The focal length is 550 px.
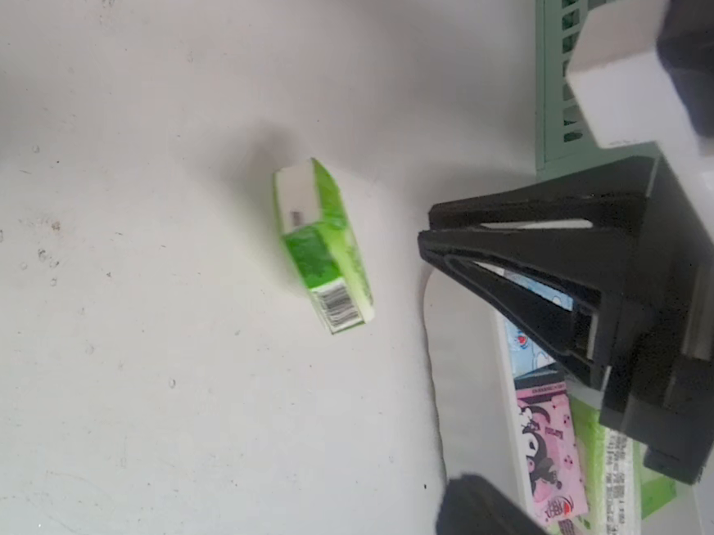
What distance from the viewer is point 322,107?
1.207 feet

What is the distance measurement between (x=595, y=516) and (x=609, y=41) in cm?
29.0

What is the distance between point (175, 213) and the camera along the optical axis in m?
0.29

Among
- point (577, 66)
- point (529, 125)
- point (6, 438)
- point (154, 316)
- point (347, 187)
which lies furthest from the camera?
point (529, 125)

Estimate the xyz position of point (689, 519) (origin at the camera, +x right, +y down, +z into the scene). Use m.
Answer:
(0.199, 0.146, 0.459)

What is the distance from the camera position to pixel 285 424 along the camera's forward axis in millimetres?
329

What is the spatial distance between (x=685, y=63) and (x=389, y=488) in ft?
0.92

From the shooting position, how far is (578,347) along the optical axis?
0.25m

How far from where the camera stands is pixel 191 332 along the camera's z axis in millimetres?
293

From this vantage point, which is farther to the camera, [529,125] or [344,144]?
[529,125]

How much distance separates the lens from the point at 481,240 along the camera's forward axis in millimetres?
266

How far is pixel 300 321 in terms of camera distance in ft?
1.12

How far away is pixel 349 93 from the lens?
386 mm

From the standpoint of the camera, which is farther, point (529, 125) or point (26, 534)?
point (529, 125)

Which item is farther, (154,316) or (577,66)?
(154,316)

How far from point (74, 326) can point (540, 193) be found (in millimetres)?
224

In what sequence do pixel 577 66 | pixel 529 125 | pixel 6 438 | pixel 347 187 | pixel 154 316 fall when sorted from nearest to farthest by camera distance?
pixel 577 66, pixel 6 438, pixel 154 316, pixel 347 187, pixel 529 125

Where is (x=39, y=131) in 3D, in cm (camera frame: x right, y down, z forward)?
(-15.7, -6.3, 24.3)

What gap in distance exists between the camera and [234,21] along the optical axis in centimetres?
32.8

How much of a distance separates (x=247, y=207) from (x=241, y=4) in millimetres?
125

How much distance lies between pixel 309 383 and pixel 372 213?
0.372 feet

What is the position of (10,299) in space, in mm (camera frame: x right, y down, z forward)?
(-161, 17, 231)

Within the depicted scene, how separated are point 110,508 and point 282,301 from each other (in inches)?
5.46
